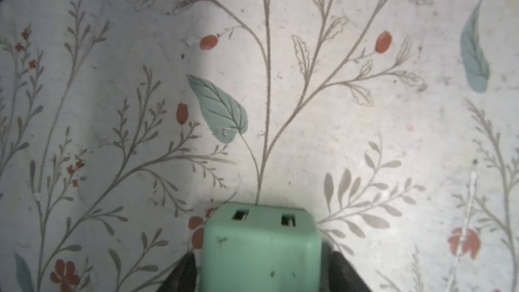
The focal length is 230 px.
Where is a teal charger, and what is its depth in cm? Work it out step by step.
Location: (262, 243)
Edge pixels: (200, 270), (319, 278)
Size in the image = sqrt((319 - 200)**2 + (278 - 270)**2) = 119 px
Real size ~ 3.9 cm
Distance from the camera = focal length * real size / size in the image = 230 * 3.9 / 119 = 7.5 cm
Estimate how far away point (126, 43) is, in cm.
10.5
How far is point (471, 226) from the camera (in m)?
0.092
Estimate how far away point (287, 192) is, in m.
0.100
